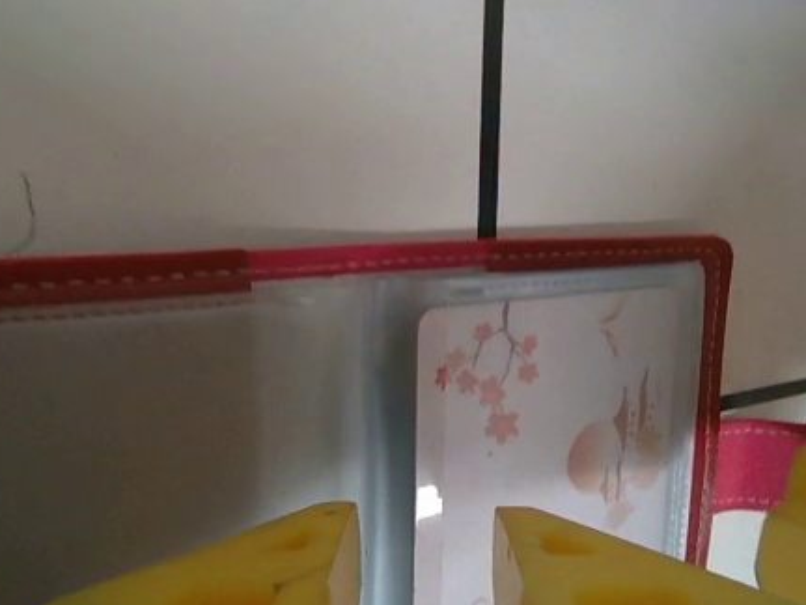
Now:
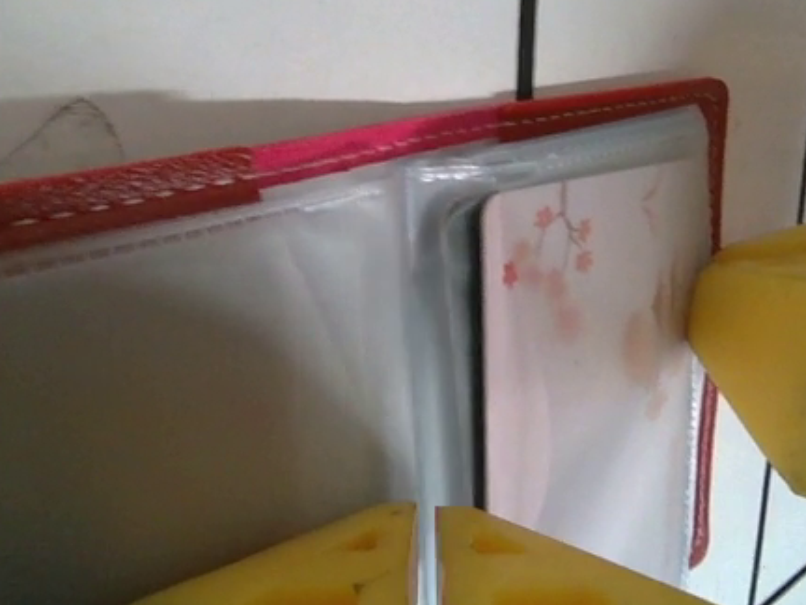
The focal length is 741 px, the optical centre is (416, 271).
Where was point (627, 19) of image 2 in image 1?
[597, 177]
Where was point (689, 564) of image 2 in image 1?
out of view
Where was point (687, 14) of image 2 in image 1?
[665, 165]
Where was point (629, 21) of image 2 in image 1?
[599, 178]
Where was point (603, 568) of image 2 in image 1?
on the gripper
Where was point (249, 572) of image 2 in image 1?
on the gripper
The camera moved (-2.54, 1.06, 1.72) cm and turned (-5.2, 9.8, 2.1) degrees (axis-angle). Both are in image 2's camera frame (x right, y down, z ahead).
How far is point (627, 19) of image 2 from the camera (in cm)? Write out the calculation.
Same point in image 1: (597, 177)
Lens distortion: small
With the camera's turn undone = (597, 177) rotated by (5.2, -9.8, -2.1) degrees = (464, 107)
Disparity in x = 464 - 627 = -163 px
Pixels from centre = 464 - 416 = 48 px
Depth = (focal length * move right - pixels from centre * move ahead) / disparity = (741 * (-2.54) - 48 * 1.72) / (-163) = (-1882.14 - 82.56) / (-163) = -1964.7 / (-163) = 12.1 cm
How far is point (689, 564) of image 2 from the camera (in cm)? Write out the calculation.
Same point in image 1: out of view, so can't triangulate
Depth by eye ~ 16.5 cm
